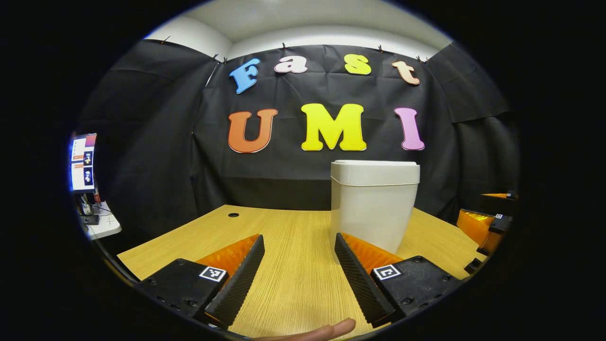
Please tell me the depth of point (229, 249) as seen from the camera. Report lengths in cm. 10.5 cm
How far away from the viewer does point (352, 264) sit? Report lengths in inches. 3.6 in
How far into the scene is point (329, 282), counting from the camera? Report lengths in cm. 22.7 cm
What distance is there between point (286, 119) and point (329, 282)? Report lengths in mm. 778 mm
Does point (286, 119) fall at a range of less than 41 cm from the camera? no
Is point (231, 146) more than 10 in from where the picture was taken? yes
